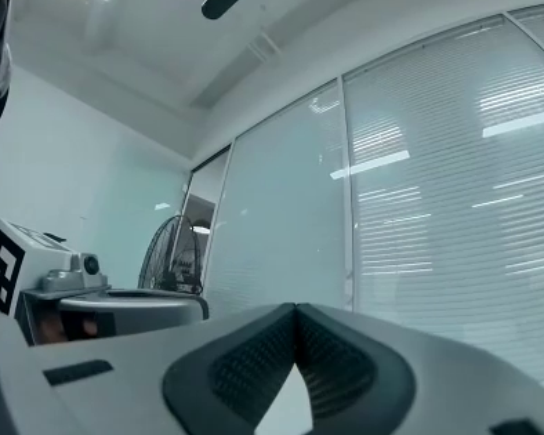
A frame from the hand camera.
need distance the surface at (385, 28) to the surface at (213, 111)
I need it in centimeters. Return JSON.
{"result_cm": 216.1}

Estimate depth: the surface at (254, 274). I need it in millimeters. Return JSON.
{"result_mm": 1104}

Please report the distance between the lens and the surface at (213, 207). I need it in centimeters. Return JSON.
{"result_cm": 178.0}

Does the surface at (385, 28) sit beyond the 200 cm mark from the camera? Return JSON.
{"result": false}

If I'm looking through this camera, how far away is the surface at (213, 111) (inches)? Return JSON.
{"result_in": 96.8}

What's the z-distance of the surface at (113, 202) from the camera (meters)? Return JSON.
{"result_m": 1.729}

